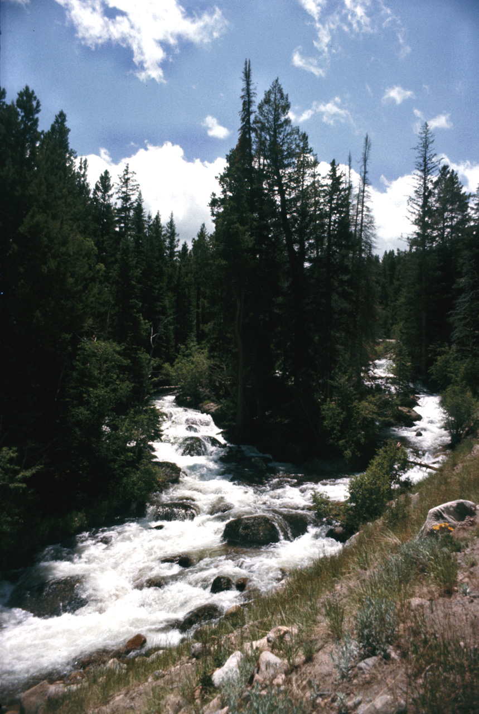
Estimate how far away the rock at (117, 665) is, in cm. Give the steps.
Edge pixels: (105, 665), (126, 665)
Actual span ≈ 35.9 cm
Apparent span = 126 - 105 = 21 px
Focal length ≈ 360 px
Depth = focal length × actual span / apparent span = 360 × 35.9 / 21 = 615.4 cm
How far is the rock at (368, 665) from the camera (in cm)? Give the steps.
Edge pixels: (359, 670), (379, 656)
Actual span ≈ 21.7 cm
Apparent span = √((379 - 359)² + (670 - 656)²) = 24 px
Depth = focal length × actual span / apparent span = 360 × 21.7 / 24 = 325.5 cm
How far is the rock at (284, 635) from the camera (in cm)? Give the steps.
Edge pixels: (266, 638), (298, 629)
Actual span ≈ 39.7 cm
Apparent span = √((298 - 266)² + (638 - 629)²) = 33 px
Depth = focal length × actual span / apparent span = 360 × 39.7 / 33 = 433.1 cm
